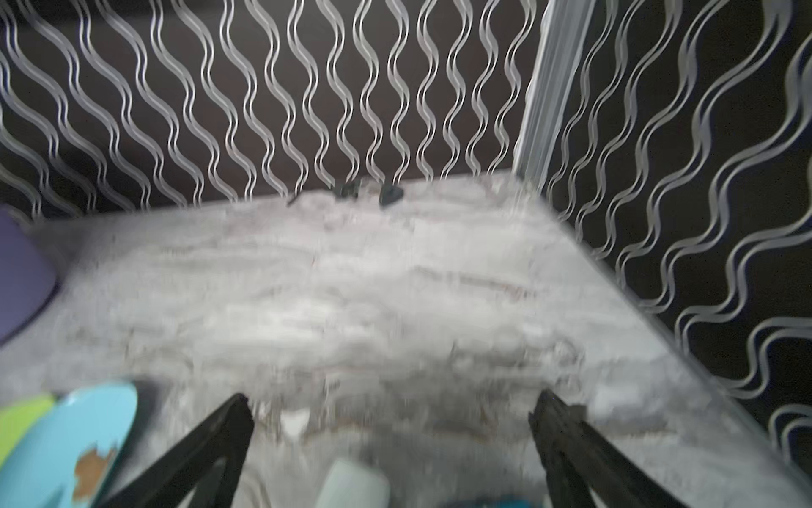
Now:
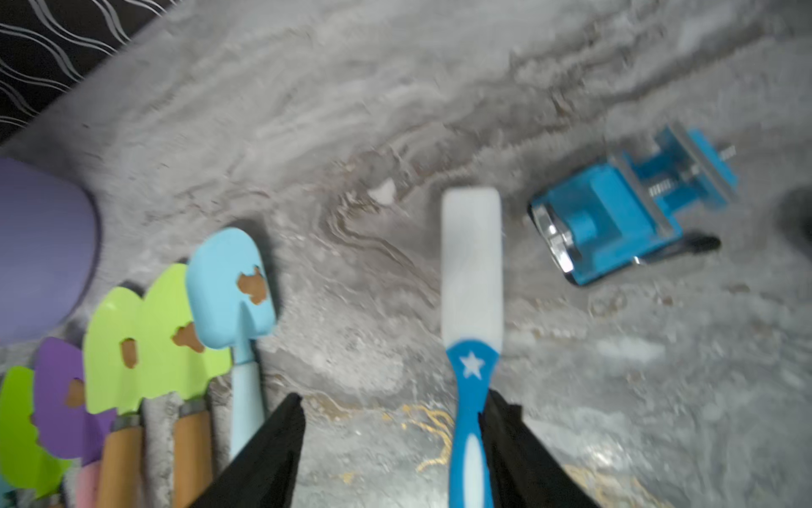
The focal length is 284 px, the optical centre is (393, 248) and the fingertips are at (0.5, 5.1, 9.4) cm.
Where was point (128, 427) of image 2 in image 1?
out of view
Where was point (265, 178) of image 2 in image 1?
[204, 349]
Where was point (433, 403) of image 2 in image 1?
out of view
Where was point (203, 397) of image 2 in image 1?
out of view
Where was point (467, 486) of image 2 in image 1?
out of view
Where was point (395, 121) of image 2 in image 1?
[341, 354]
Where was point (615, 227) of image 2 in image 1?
out of view
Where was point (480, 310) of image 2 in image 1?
out of view
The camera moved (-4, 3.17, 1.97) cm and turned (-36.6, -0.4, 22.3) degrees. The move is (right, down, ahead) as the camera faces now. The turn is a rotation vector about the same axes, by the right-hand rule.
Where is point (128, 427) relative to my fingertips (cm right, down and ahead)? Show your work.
In image 1: out of view, so can't triangulate
Depth: about 22.7 cm
Right of the camera: about -21.2 cm
Down from the camera: about 13.4 cm
From the fingertips = (right, down, depth) - fingertips = (-21.2, 13.4, 22.7) - (0.5, 5.1, 9.4) = (-21.7, 8.3, 13.3) cm
Would the fingertips close on that exact spot? no
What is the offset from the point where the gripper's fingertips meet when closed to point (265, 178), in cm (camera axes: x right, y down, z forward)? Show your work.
In image 1: (204, 349)
Lens distortion: small, but non-square pixels can throw off triangulation
Depth: about 25.0 cm
Right of the camera: about -11.2 cm
Down from the camera: about -5.8 cm
From the fingertips = (right, down, depth) - fingertips = (-11.2, -5.8, 25.0) - (0.5, 5.1, 9.4) = (-11.7, -10.9, 15.6) cm
Would the fingertips close on that exact spot? no
